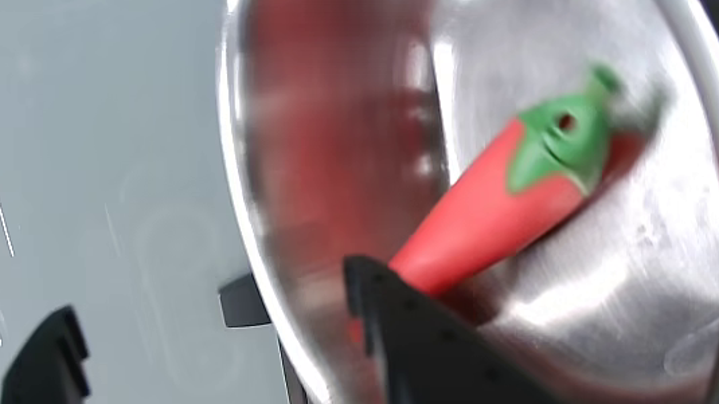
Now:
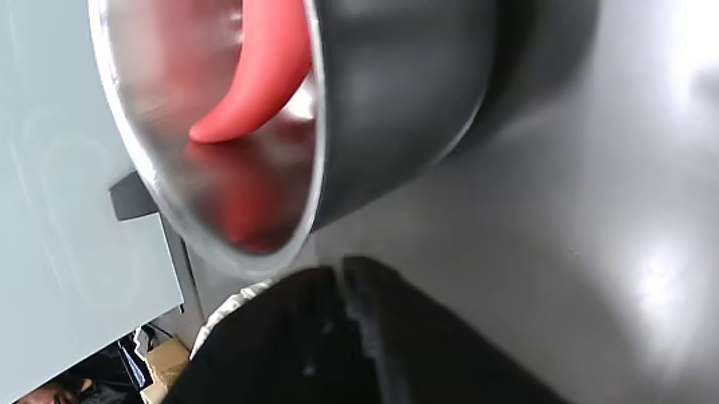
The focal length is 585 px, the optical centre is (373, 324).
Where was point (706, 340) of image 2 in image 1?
out of view
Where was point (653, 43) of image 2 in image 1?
out of view
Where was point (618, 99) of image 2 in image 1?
out of view
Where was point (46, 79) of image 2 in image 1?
[152, 151]
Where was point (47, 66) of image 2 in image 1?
[154, 135]
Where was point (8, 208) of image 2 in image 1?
[96, 296]
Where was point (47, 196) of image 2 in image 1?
[144, 288]
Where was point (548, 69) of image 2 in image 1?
out of view
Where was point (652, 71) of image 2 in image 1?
out of view
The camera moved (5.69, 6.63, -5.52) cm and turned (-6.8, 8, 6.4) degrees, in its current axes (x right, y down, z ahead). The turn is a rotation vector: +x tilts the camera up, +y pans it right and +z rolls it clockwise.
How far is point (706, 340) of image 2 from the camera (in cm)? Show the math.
In image 1: out of view, so can't triangulate
Depth by eye: about 19.7 cm
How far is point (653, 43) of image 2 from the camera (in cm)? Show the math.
In image 1: out of view, so can't triangulate
Depth by eye: about 15.5 cm
